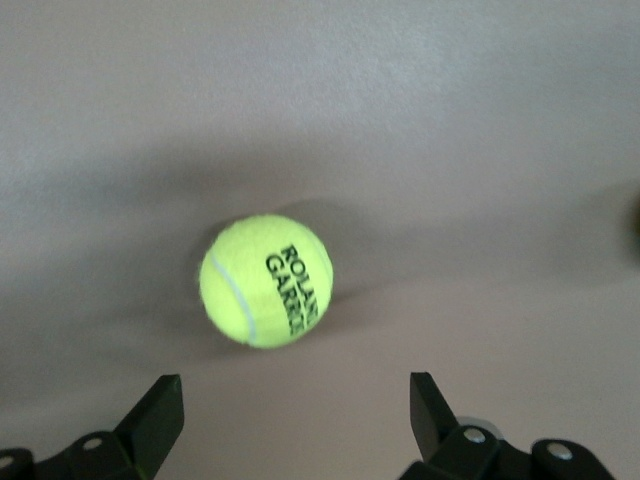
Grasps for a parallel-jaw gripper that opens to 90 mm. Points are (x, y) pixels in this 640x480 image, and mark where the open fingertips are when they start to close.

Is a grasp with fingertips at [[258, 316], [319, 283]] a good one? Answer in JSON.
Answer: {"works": false, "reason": "too_narrow"}

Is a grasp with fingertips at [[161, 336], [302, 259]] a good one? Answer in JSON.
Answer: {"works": false, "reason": "finger_hits_object"}

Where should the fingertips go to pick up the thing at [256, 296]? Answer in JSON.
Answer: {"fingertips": [[185, 258], [349, 287]]}

